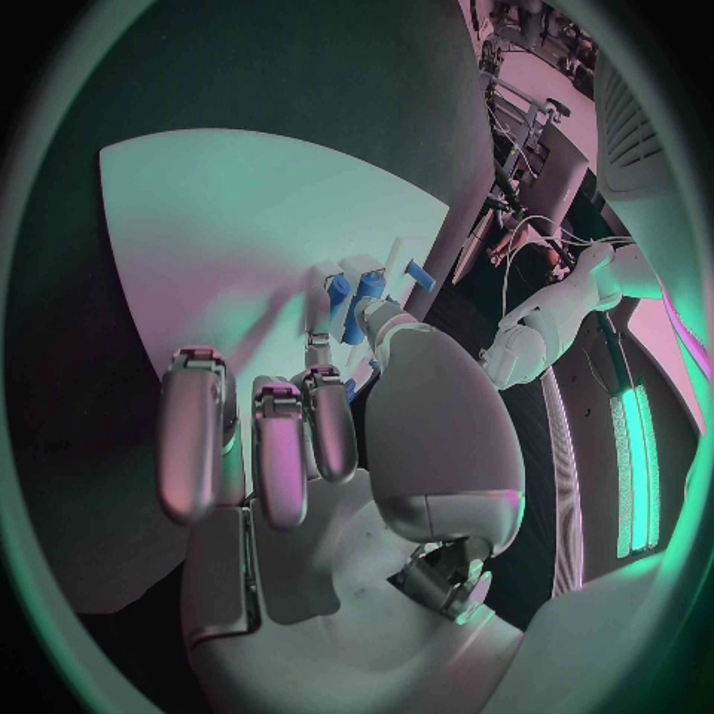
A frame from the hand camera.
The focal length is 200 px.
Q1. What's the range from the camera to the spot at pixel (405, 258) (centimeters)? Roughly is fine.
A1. 23 centimeters

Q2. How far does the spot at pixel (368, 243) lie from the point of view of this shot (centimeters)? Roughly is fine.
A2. 17 centimeters

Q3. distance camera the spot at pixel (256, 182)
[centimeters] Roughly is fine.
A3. 7 centimeters

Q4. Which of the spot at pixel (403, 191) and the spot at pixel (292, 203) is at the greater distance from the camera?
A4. The spot at pixel (403, 191)

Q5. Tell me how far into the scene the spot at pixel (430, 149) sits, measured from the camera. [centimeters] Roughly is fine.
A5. 15 centimeters

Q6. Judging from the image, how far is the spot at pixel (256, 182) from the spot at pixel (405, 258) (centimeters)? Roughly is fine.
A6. 20 centimeters

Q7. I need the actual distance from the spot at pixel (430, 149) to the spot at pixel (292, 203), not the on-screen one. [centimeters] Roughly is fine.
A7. 16 centimeters

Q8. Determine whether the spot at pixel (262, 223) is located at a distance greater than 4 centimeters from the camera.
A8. Yes

